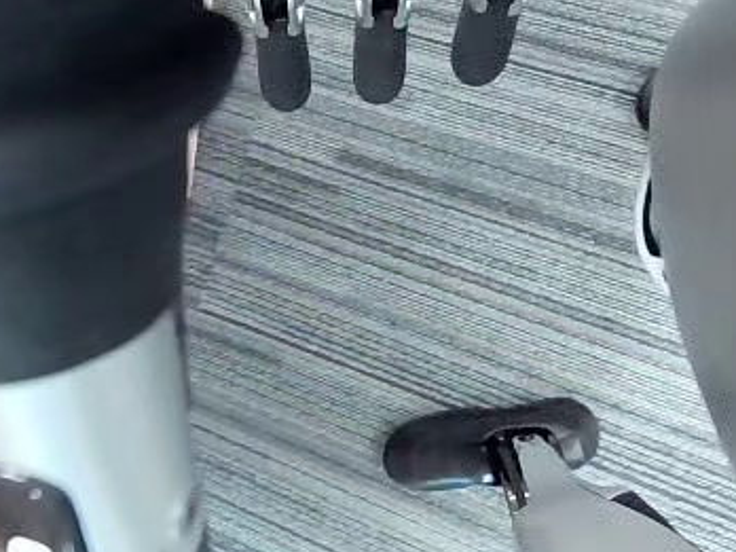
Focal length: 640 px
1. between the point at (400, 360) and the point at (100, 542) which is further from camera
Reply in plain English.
Comparing how far the point at (400, 360) and the point at (100, 542) are from the camera, the farther is the point at (400, 360).
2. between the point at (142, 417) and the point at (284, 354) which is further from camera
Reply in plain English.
Comparing how far the point at (142, 417) and the point at (284, 354) are from the camera, the farther is the point at (284, 354).
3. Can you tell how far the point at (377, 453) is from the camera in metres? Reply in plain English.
Relative to the camera, the point at (377, 453) sits at a depth of 0.629 meters.
